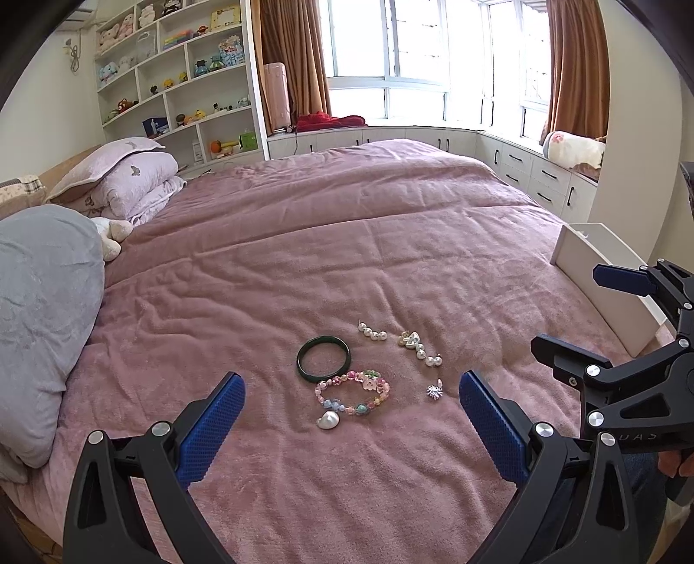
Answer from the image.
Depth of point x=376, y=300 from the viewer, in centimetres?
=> 42.1 centimetres
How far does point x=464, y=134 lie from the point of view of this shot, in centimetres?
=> 182.2 centimetres
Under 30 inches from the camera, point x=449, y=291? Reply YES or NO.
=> YES
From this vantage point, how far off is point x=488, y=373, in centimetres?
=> 30.8 centimetres
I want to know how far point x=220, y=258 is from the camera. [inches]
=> 22.6 inches
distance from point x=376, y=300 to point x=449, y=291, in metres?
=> 0.122 metres
